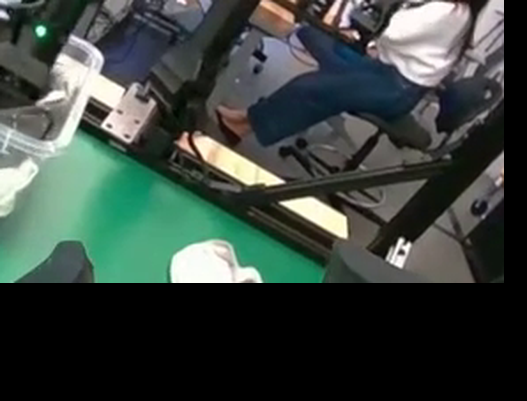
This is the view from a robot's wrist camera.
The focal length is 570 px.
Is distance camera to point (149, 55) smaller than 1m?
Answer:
No
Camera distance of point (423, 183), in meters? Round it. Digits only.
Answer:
0.8
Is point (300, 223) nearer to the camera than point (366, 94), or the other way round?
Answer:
point (300, 223)
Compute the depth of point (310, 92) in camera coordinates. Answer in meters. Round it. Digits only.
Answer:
2.2
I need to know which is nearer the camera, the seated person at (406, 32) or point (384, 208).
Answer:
seated person at (406, 32)
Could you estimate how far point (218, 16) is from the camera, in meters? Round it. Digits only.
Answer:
0.7
